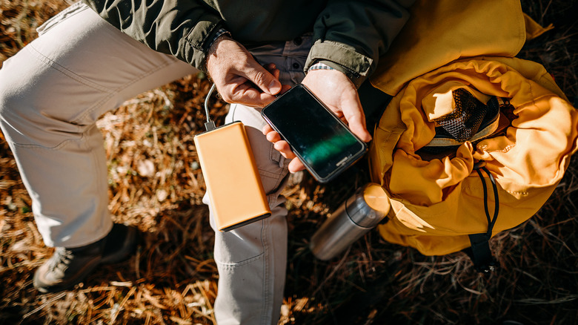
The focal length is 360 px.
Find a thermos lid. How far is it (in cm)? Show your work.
Location: (368, 205)
Endpoints: (353, 221), (384, 190)
Size in pixels = sqrt((384 - 353)**2 + (221 - 190)**2) = 44 px
True size ~ 7.0 cm
Depth = focal length * true size / size in pixels = 360 * 7.0 / 44 = 57.3 cm
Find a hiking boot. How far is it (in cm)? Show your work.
Location: (84, 260)
Endpoints: (34, 285), (136, 234)
Size in pixels = sqrt((136 - 34)**2 + (285 - 234)**2) = 114 px
True size ~ 21.2 cm
Depth = focal length * true size / size in pixels = 360 * 21.2 / 114 = 66.9 cm
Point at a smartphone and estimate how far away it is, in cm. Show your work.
Location: (313, 133)
Endpoints: (277, 97), (348, 166)
Size in pixels = sqrt((348 - 277)**2 + (166 - 97)**2) = 99 px
True size ~ 12.6 cm
Depth = focal length * true size / size in pixels = 360 * 12.6 / 99 = 45.8 cm
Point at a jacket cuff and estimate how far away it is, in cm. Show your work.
Location: (341, 60)
Endpoints: (311, 49), (370, 71)
Size in pixels = sqrt((370 - 311)**2 + (71 - 49)**2) = 63 px
True size ~ 8.0 cm
Depth = focal length * true size / size in pixels = 360 * 8.0 / 63 = 45.7 cm
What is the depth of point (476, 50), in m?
0.47
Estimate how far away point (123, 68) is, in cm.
54.1
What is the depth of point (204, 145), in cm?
49.7
